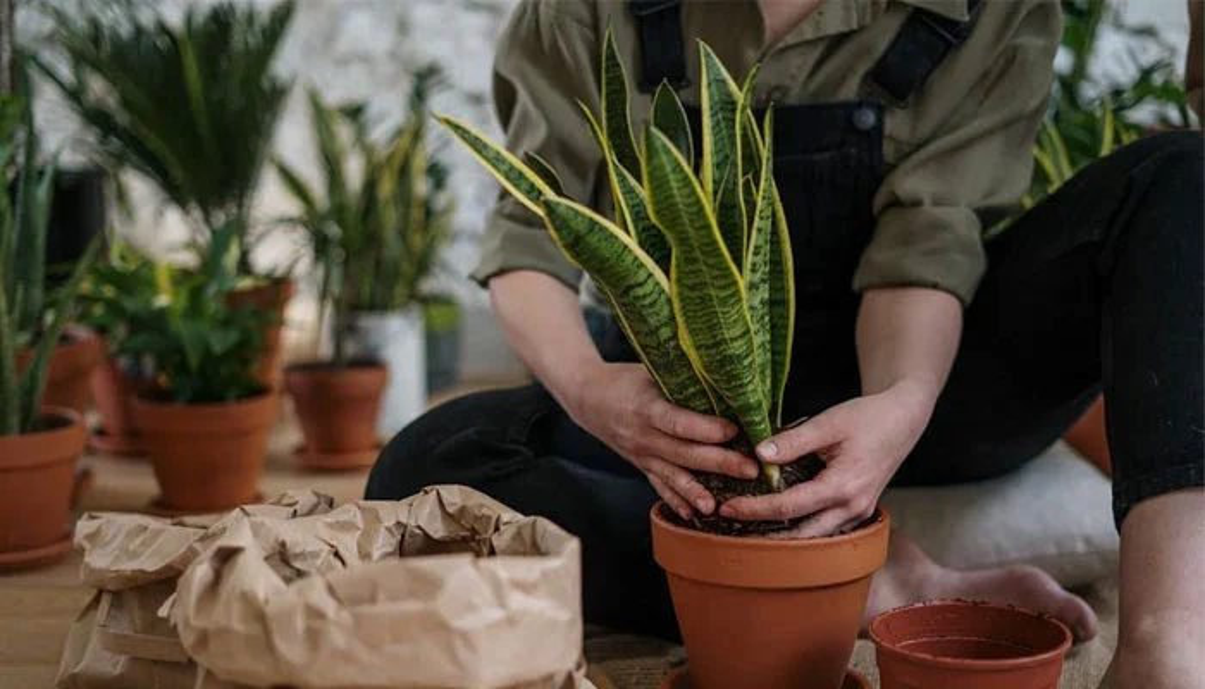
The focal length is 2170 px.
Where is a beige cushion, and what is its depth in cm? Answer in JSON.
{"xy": [1018, 519], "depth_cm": 204.4}
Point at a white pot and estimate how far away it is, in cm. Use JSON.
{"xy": [396, 359], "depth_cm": 288.7}
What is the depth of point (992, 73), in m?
1.900
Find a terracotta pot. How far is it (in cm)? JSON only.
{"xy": [207, 450], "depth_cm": 233.8}
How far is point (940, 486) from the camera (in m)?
2.050
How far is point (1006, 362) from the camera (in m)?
1.890
